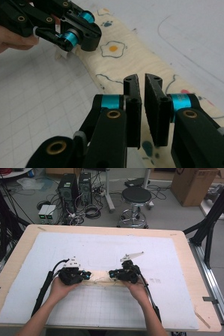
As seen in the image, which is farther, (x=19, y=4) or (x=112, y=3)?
(x=112, y=3)

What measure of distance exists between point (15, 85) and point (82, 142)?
0.240 metres

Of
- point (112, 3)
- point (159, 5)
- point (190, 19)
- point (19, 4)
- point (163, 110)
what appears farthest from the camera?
point (112, 3)

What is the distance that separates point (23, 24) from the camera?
14.9 centimetres

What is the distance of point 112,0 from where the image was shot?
300mm

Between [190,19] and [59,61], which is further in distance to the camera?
[59,61]

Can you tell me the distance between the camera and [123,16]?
0.260 meters

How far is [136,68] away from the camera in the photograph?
16.8cm

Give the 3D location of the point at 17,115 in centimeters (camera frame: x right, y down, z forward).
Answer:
(-12.3, 4.2, 22.3)

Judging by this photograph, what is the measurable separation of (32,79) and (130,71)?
16.2cm

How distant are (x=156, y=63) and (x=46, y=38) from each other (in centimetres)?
11.0

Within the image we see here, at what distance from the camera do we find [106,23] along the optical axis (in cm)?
22.7

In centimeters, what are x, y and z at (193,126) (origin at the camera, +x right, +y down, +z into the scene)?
(3.0, 1.6, 5.9)

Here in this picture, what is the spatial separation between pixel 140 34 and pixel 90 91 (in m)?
0.105

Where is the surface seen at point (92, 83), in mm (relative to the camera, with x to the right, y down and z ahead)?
(-24, -1, 206)

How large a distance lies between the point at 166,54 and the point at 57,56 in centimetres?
16.6

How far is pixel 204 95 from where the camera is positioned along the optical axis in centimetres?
14.8

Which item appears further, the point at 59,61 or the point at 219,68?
the point at 59,61

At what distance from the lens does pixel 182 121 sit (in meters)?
0.062

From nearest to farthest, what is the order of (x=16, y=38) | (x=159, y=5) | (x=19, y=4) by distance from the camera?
(x=19, y=4) < (x=16, y=38) < (x=159, y=5)

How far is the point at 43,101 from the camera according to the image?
22.0 cm

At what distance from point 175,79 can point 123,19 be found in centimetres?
15.5

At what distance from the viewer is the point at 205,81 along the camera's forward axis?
155 millimetres
